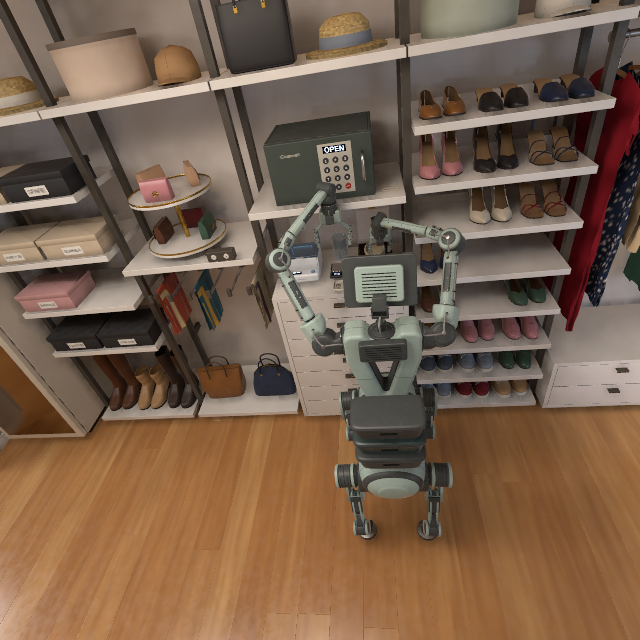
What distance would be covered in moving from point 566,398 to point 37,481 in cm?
314.6

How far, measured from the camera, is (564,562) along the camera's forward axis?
171.7cm

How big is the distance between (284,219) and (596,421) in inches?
79.82

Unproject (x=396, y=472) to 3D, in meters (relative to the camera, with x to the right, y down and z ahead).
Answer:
(0.278, 0.554, 1.469)

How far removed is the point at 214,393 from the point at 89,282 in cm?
98.9

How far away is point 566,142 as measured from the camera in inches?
62.89

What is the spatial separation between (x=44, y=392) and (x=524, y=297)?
8.793 feet

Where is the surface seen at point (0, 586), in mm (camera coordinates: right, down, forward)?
(-1586, 1323, 2007)

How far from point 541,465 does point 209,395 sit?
1.973 m

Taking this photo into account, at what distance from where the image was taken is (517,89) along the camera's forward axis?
1.454 metres

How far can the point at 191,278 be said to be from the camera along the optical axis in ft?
8.230

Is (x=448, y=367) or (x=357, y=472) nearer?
(x=357, y=472)

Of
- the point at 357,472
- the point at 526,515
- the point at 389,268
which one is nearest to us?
the point at 389,268

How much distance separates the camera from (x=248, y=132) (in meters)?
1.827

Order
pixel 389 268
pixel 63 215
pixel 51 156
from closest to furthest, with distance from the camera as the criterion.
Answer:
1. pixel 389 268
2. pixel 51 156
3. pixel 63 215

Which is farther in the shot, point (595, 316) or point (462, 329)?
point (595, 316)

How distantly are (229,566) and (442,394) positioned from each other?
4.703ft

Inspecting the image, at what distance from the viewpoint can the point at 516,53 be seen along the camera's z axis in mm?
1666

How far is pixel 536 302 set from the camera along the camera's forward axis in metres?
1.924

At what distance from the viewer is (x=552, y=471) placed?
202.8cm

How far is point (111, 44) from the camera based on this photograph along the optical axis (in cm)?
145.5

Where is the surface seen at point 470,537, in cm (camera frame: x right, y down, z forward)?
(68.8, 99.5, 185.0)
